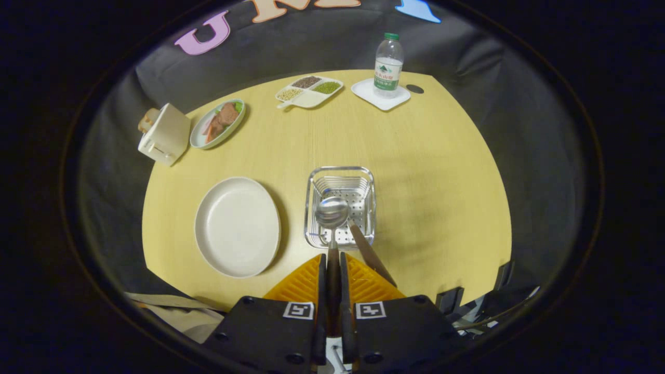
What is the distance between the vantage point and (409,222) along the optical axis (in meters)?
0.270

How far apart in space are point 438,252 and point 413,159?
0.686 ft

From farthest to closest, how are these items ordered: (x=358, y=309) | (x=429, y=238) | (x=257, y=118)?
(x=257, y=118) > (x=429, y=238) > (x=358, y=309)

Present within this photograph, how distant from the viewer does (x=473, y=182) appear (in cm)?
28.3

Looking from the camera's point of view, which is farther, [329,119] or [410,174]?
[329,119]

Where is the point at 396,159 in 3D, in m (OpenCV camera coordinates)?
(0.117, -0.078, 0.312)

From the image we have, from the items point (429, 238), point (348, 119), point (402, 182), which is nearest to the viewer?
point (429, 238)

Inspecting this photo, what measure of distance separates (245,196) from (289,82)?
1.531ft

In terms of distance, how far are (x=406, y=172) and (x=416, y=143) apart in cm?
8.8

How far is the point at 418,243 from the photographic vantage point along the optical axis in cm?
25.7

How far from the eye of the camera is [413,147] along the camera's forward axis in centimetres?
31.9

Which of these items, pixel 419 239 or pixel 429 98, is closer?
pixel 419 239

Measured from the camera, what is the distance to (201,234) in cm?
26.3

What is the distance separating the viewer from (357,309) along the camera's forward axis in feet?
0.204

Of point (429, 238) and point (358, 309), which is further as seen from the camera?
point (429, 238)

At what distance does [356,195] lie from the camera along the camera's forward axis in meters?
0.287

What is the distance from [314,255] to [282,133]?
0.305m

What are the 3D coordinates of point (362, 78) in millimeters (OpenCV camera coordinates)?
(83, -422, 420)

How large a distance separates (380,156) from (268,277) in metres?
0.337

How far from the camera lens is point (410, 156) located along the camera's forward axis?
1.025ft

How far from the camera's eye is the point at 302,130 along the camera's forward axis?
0.355 m

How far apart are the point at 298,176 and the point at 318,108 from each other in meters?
0.217

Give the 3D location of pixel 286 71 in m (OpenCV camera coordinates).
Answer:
(-0.196, -0.553, 0.480)
